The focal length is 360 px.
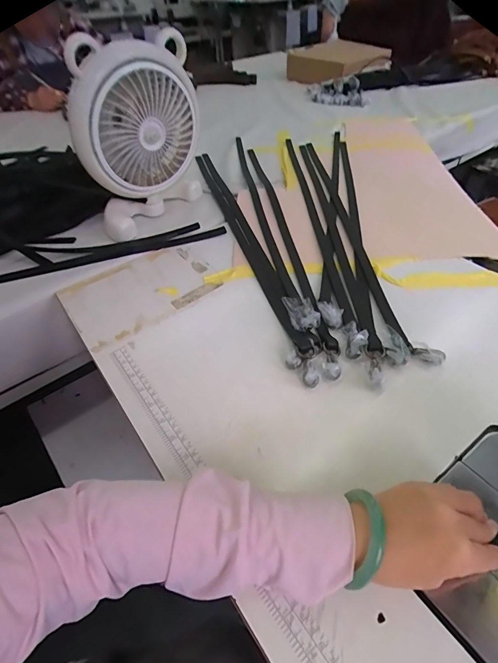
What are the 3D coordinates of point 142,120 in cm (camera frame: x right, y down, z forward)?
(-17.1, -33.9, 58.5)

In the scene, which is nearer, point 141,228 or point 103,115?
point 103,115

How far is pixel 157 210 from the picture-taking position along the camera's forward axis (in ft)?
2.33

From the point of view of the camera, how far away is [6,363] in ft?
1.84

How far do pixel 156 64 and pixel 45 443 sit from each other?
661 mm

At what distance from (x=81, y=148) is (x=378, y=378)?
527mm

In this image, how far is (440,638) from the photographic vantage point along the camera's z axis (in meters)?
0.26

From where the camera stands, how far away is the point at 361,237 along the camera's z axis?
0.60 meters

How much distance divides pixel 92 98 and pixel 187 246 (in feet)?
0.80

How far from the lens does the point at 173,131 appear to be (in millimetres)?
638

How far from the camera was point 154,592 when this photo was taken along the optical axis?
1.473 feet

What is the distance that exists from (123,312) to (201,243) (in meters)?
0.19

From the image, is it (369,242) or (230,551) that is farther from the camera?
(369,242)

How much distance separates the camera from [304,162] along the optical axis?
852mm

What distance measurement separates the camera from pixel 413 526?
249 millimetres

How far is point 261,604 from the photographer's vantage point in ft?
0.91

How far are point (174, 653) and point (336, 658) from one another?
200 millimetres

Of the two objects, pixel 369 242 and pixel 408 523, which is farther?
pixel 369 242

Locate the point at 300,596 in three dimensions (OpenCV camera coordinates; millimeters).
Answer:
(37, 188, 259)

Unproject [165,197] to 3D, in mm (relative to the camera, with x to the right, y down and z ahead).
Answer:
(-159, -256, 696)

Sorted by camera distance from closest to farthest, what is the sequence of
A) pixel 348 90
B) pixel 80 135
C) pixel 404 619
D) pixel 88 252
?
pixel 404 619 → pixel 80 135 → pixel 88 252 → pixel 348 90

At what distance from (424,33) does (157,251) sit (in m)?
1.62

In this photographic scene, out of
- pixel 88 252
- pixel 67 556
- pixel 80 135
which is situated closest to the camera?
pixel 67 556
